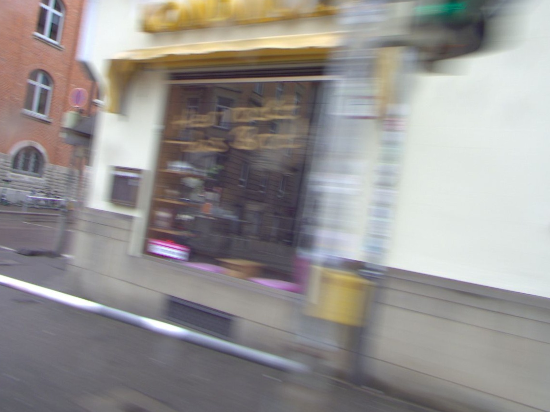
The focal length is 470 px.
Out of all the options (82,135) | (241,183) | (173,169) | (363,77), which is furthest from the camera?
(241,183)

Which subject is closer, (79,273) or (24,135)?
(79,273)

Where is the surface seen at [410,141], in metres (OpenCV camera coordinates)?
(1.19, -0.55, 4.31)

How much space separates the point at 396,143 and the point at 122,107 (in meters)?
3.54

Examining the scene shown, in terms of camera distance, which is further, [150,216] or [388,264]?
[150,216]

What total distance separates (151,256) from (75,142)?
4.81 metres

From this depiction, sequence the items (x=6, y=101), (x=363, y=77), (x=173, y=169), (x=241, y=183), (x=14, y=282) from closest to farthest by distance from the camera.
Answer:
1. (x=363, y=77)
2. (x=173, y=169)
3. (x=14, y=282)
4. (x=241, y=183)
5. (x=6, y=101)

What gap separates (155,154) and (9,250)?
7.30 metres

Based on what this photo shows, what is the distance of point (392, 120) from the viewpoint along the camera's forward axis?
415cm

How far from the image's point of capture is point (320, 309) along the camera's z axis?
173 inches

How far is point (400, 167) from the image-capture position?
4.33 metres

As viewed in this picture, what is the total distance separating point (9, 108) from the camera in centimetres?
2459

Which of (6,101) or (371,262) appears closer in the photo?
(371,262)

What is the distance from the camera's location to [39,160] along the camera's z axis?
88.2 feet

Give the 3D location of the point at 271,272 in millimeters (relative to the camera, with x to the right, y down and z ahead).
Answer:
(-68, 1117, 8185)

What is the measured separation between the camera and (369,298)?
413 centimetres

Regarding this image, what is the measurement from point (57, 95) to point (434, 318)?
28024 mm

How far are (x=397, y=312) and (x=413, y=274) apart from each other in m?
0.35

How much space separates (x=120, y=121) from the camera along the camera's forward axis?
616 centimetres

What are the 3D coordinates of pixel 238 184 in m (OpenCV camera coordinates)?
(-0.87, -0.48, 11.09)

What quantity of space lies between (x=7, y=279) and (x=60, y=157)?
22.8 m

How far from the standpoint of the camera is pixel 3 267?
7940mm

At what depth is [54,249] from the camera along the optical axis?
1184 centimetres
